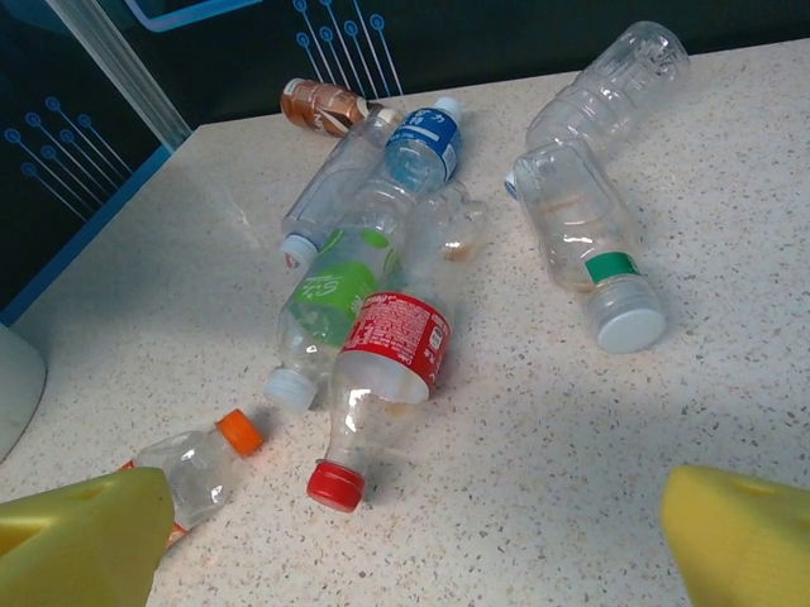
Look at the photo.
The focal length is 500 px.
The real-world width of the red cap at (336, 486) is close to 30 millimetres.
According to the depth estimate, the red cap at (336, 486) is 265 millimetres from the camera.
